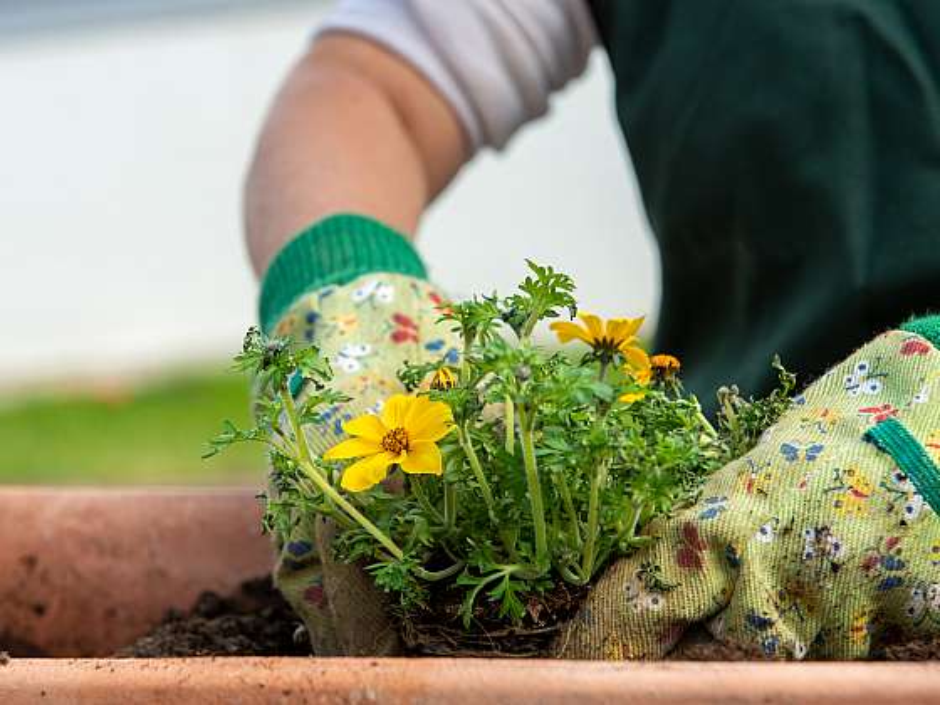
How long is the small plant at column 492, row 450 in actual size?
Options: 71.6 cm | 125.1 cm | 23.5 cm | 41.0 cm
23.5 cm
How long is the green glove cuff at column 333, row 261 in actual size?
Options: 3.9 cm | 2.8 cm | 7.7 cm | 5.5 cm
7.7 cm
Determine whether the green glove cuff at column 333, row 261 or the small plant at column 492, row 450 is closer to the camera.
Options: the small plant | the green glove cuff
the small plant
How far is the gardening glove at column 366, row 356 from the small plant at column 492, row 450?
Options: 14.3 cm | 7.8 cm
14.3 cm
